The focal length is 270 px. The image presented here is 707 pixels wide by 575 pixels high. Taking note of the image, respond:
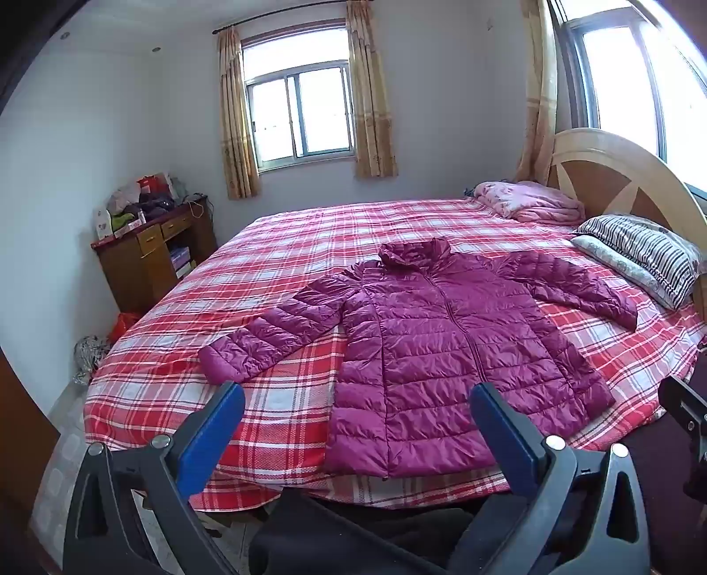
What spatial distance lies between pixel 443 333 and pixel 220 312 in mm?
537

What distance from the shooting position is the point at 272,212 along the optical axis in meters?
2.491

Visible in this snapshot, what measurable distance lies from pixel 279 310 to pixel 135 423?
396 mm

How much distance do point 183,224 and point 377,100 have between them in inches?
79.87

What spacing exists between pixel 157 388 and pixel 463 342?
569 mm

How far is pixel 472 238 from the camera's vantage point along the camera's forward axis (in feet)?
3.064

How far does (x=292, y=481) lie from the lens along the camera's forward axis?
0.299 m

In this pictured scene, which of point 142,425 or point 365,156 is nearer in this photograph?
point 142,425

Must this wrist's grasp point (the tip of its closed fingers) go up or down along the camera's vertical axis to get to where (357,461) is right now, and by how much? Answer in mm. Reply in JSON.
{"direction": "down", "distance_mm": 154}

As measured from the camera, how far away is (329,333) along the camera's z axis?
530 millimetres

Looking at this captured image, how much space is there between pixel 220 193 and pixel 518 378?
287.1cm

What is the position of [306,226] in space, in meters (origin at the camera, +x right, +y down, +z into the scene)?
(-0.245, -0.391, 1.311)

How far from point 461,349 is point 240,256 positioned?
898 mm

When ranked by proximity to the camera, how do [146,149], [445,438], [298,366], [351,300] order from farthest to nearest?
[146,149]
[351,300]
[298,366]
[445,438]

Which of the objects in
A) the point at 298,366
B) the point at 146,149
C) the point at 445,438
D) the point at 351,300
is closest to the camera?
the point at 445,438

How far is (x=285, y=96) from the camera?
199.3 centimetres

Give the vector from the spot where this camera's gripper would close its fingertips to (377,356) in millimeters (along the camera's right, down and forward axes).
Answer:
(36, 49, 307)

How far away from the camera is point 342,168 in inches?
90.22

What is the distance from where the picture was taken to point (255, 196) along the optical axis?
2358mm

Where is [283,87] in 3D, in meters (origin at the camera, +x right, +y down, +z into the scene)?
(-0.695, -2.094, 1.942)

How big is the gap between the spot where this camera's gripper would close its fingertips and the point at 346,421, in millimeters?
238

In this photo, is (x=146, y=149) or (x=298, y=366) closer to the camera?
(x=298, y=366)

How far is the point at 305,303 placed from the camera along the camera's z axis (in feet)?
1.997

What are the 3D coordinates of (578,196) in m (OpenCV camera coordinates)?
(1.262, -0.614, 1.064)

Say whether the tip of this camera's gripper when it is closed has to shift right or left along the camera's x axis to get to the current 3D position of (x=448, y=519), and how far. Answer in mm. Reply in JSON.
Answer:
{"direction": "right", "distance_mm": 104}

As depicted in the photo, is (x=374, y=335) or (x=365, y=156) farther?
(x=365, y=156)

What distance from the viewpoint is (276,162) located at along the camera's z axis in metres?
2.323
